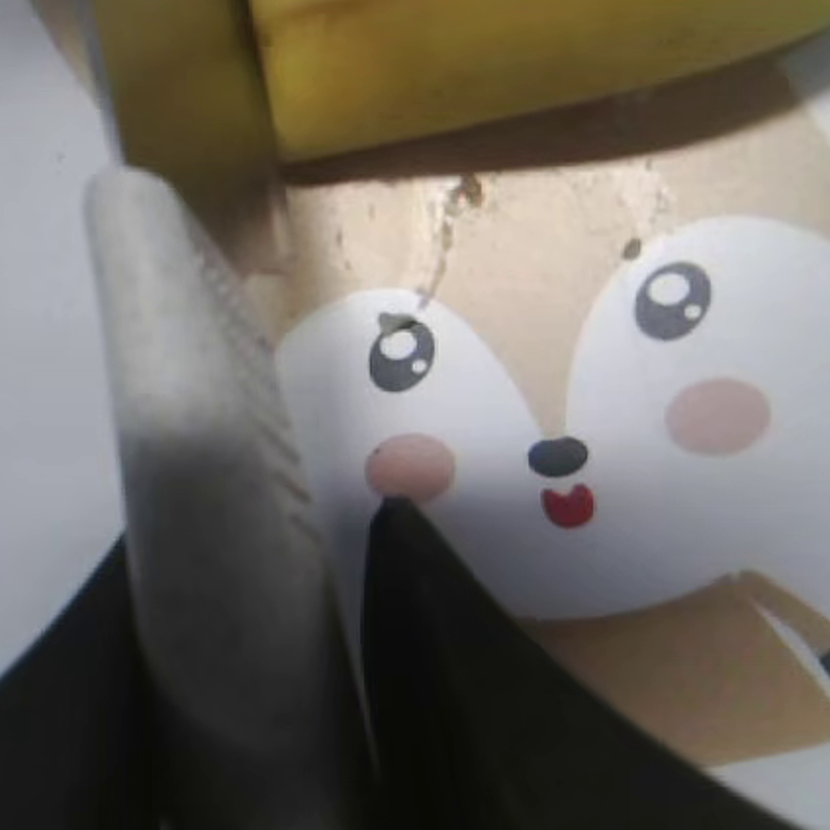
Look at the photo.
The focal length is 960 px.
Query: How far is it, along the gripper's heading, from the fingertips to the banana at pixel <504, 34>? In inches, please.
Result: 0.7 inches or so.
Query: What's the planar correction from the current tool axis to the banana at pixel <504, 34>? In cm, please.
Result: The gripper should go 2.6 centimetres to the right and 6.4 centimetres up.
